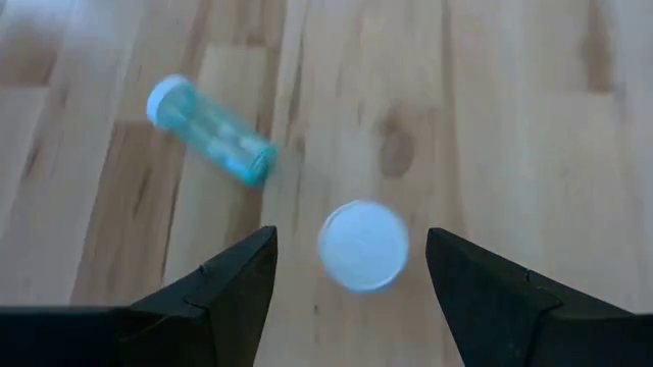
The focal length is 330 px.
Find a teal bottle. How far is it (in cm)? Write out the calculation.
Pixel: (212, 133)
Edges: (152, 89), (271, 168)
Apparent size = √((271 - 152)² + (168 - 89)²) = 143 px
True size ≈ 6.7 cm
Distance = focal length · true size / apparent size = 330 · 6.7 / 143 = 15.5 cm
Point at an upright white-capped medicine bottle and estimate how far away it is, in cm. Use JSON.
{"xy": [363, 246], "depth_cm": 9.8}
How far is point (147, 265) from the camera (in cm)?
16.3
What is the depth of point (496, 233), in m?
0.158
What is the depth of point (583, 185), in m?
0.162
